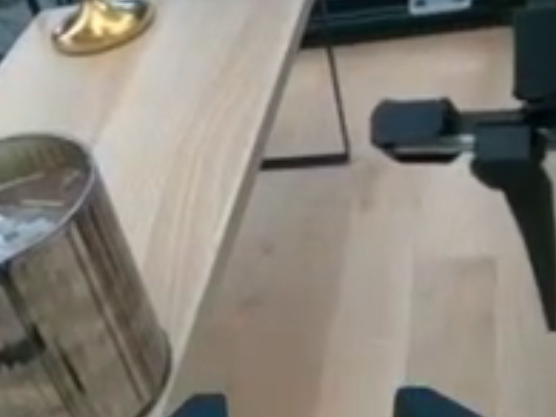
The spot at pixel [434, 201] appears at a camera distance of 24.3 inches.
Relative to the camera, the spot at pixel [69, 349] sits at a depth of 11.3 inches.
Along the camera's viewing axis, the spot at pixel [195, 147] is 18.1 inches out.
